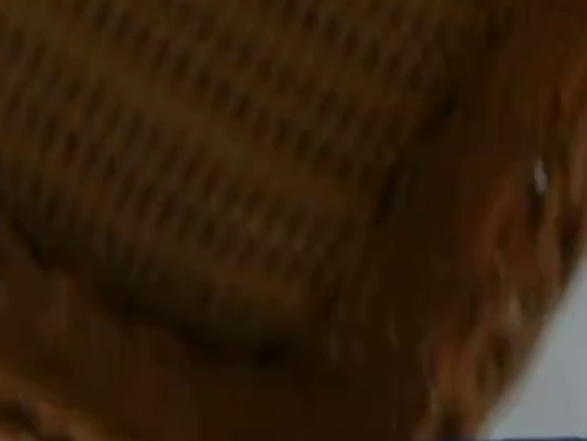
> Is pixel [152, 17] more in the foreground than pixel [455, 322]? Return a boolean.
false
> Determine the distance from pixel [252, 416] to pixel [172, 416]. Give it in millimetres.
19 millimetres
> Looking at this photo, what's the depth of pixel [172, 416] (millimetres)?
206 millimetres
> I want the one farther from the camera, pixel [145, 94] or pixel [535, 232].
pixel [145, 94]
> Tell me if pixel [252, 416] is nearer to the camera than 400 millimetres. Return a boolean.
true
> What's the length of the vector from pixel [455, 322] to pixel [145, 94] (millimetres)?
94 millimetres
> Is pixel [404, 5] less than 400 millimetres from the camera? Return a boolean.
true
